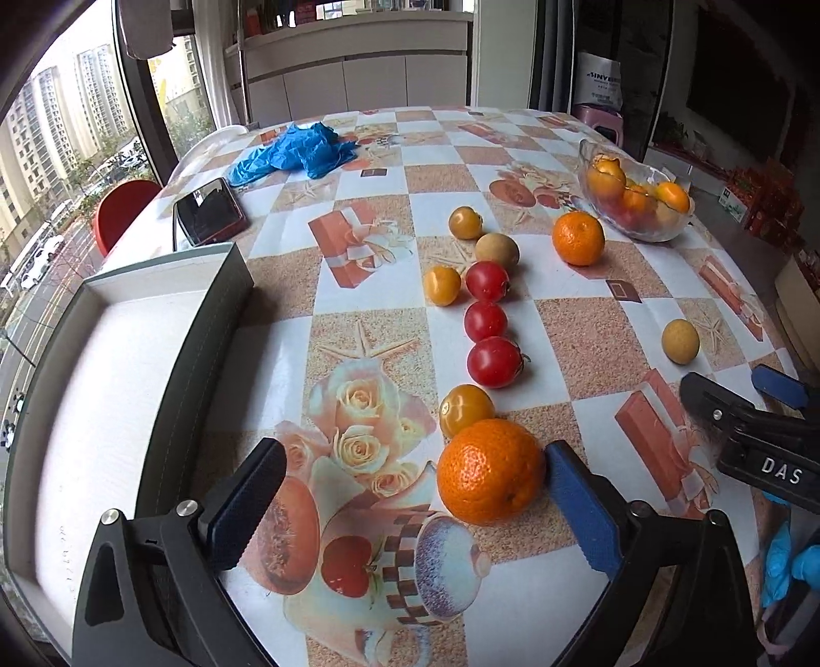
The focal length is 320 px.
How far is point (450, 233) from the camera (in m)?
0.21
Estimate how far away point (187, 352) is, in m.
0.13
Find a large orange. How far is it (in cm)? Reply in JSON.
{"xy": [490, 471], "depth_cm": 9.1}
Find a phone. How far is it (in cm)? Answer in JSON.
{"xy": [208, 211], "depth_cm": 25.1}
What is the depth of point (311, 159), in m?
0.27
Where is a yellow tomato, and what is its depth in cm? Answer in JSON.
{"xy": [465, 408], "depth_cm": 11.9}
